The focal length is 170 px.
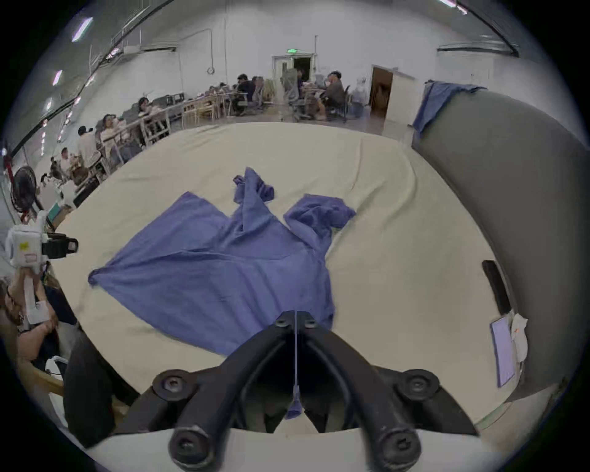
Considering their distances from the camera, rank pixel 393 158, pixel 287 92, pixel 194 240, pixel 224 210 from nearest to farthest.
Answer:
pixel 194 240 < pixel 224 210 < pixel 393 158 < pixel 287 92

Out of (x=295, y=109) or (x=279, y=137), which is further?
(x=295, y=109)

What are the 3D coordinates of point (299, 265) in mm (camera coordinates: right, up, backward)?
(8, -49, -287)

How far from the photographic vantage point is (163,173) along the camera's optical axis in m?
0.576

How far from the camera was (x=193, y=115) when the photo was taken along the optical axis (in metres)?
3.828

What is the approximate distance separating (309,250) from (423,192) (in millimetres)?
502

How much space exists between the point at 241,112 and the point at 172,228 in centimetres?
503.9

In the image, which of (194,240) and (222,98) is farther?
(222,98)

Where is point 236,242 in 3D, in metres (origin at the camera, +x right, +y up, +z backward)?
(-0.113, -0.013, -0.325)

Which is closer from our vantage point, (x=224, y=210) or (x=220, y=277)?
(x=220, y=277)

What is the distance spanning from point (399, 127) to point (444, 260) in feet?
21.741

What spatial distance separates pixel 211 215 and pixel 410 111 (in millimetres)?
7698

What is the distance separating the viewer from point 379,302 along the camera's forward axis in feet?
0.837

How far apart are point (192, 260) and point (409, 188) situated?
2.158ft

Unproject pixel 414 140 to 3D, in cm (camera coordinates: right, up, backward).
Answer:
(80.8, 64.9, -88.7)

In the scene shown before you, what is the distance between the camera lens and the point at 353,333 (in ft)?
0.734

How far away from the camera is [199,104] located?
3722 mm

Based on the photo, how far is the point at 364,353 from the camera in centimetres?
20.2

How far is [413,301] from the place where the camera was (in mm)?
251

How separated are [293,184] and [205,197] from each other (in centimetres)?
25.7

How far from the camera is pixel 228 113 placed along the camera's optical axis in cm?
393.8

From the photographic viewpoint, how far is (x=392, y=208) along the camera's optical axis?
42.3 centimetres

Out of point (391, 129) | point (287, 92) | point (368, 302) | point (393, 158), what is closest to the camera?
point (368, 302)
